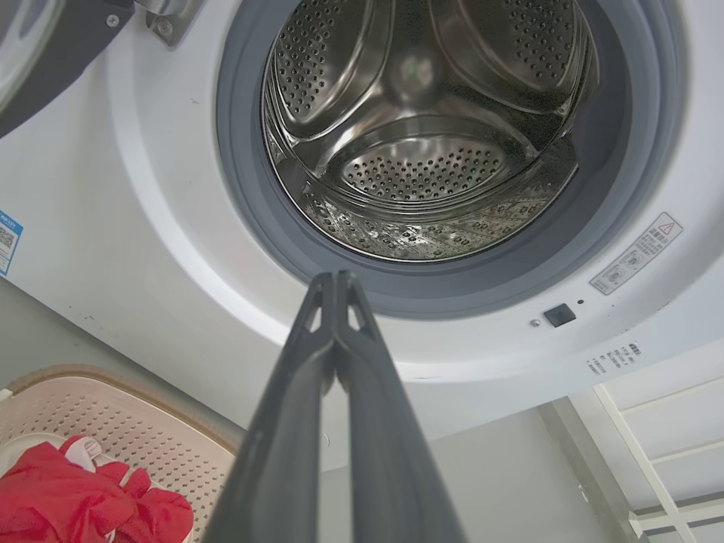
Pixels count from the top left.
the spot at 155,259 depth estimate - 14.3 inches.
the spot at 207,231 / the spot at 167,162 distance - 2.9 inches.
range to the spot at 207,231 - 14.2 inches.
